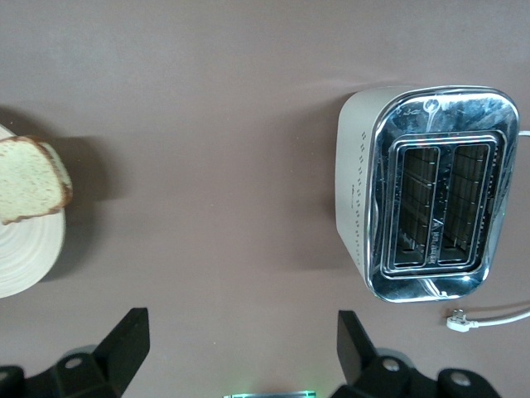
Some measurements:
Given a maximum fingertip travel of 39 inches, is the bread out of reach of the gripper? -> no
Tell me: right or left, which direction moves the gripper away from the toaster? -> left
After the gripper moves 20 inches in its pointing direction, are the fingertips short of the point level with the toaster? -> no
